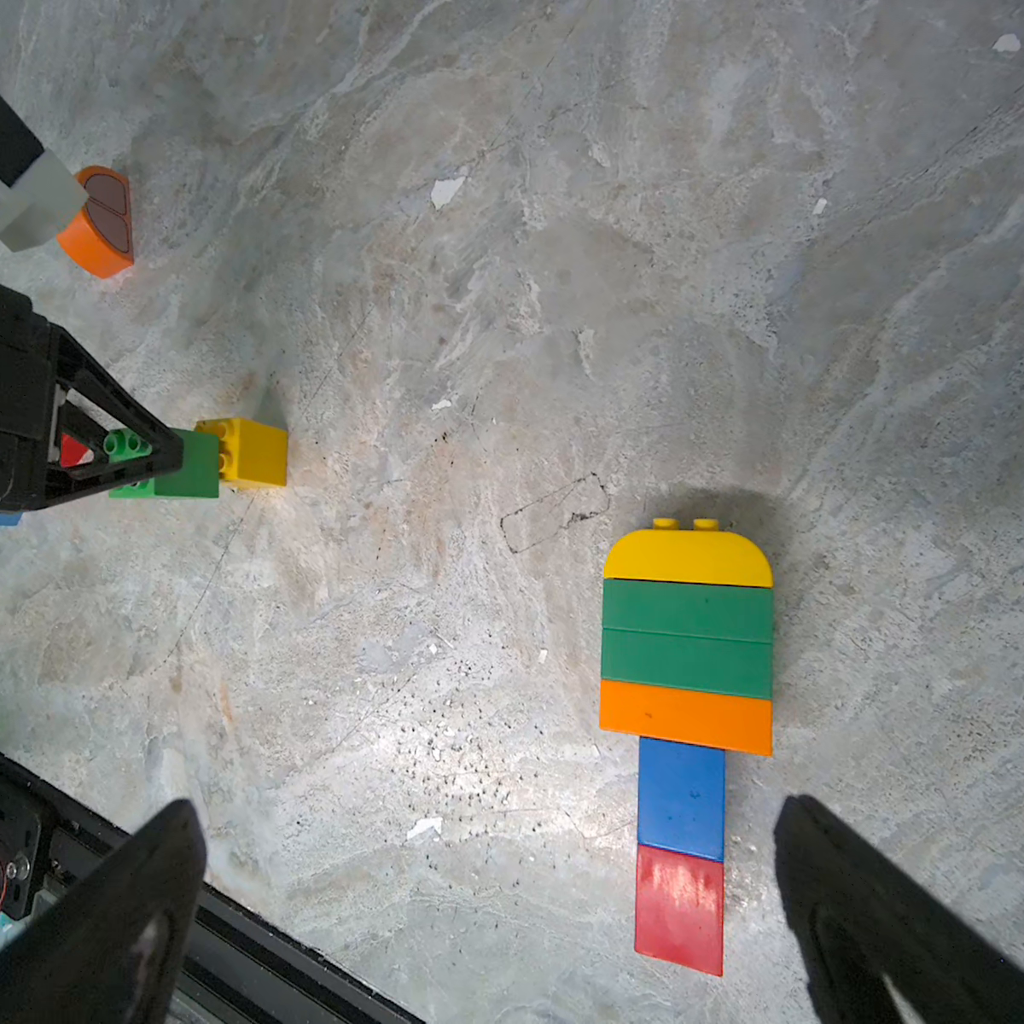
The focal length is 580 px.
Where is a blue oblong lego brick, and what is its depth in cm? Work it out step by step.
Location: (683, 773)
Opposite edges: (639, 798), (725, 801)
Size in pixels = sqrt((725 - 639)**2 + (801 - 798)**2) = 86 px
True size ~ 3.2 cm
Distance = focal length * true size / size in pixels = 580 * 3.2 / 86 = 21.6 cm
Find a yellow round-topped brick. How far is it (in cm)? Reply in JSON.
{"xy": [666, 552], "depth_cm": 23.3}
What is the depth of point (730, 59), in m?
0.271
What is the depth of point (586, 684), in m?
0.271
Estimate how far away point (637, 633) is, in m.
0.235
